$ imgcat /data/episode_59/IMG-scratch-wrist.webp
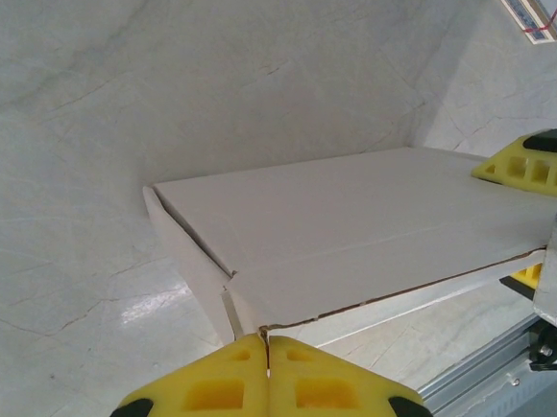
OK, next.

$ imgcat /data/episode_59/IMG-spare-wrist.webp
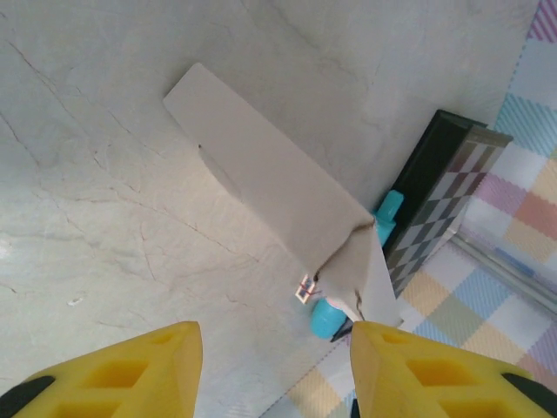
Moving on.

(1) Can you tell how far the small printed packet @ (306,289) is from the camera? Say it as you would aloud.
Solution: forty-two centimetres
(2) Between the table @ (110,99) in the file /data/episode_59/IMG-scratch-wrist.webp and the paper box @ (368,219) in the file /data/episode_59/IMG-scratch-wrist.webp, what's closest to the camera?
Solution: the paper box
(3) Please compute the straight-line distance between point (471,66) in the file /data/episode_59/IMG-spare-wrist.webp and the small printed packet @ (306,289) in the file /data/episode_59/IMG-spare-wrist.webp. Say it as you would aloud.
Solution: thirty-two centimetres
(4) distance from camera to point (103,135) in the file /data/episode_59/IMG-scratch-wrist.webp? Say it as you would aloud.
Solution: twenty centimetres
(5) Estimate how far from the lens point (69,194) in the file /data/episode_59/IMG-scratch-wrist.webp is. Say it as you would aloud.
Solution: twenty centimetres
